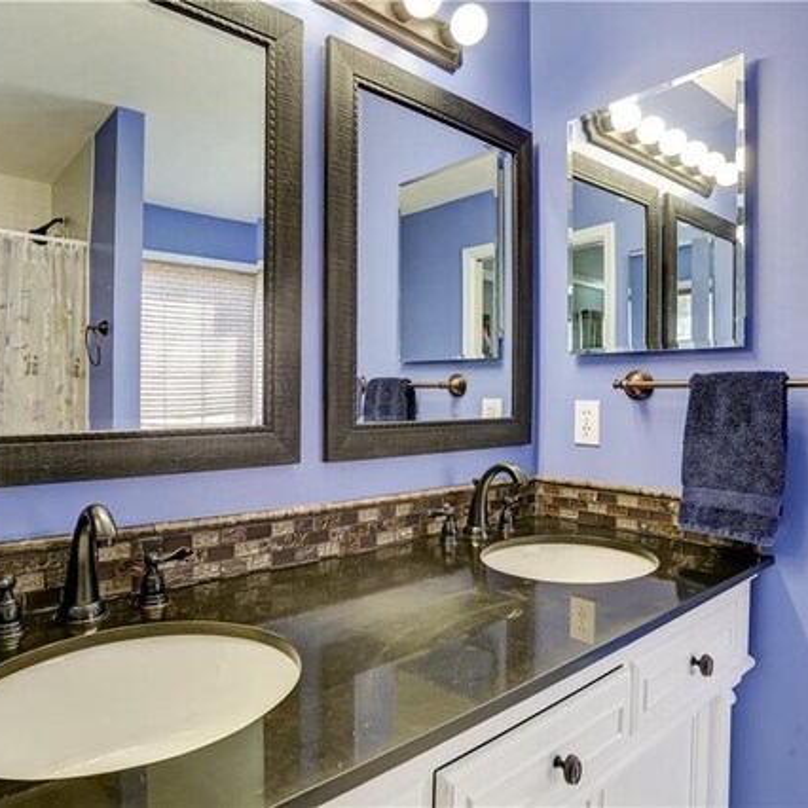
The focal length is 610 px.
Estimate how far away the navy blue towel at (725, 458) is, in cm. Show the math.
Opposite edges: (739, 371), (731, 539)
True span ~ 37.1 cm
Span in pixels = sqrt((739 - 731)**2 + (539 - 371)**2) = 168 px
Depth = focal length * true span / span in pixels = 610 * 37.1 / 168 = 134.7 cm
